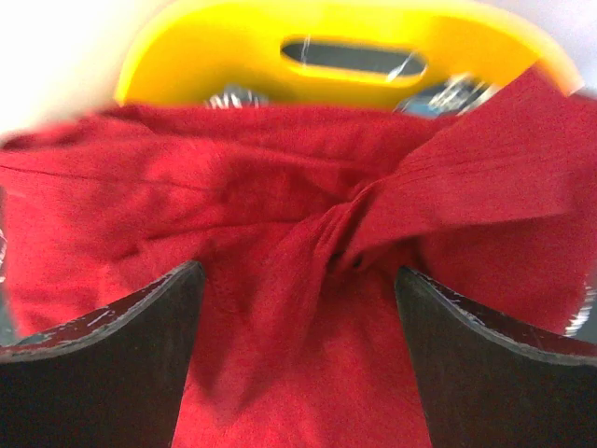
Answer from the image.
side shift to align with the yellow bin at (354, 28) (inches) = right 1.1
